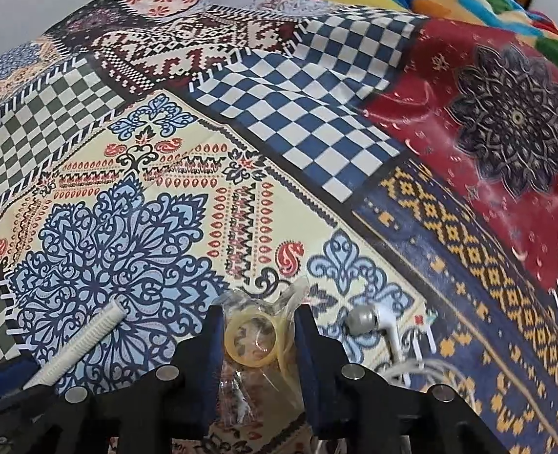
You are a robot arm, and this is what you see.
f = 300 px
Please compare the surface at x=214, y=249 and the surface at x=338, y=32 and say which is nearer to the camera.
The surface at x=214, y=249.
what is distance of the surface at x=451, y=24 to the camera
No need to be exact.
7 inches.
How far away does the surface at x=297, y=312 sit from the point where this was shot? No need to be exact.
5 inches.
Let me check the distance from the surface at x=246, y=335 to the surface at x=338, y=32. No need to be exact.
10 inches.
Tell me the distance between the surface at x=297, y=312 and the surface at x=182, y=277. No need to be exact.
2 inches.
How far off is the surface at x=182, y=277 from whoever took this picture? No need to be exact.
5 inches.
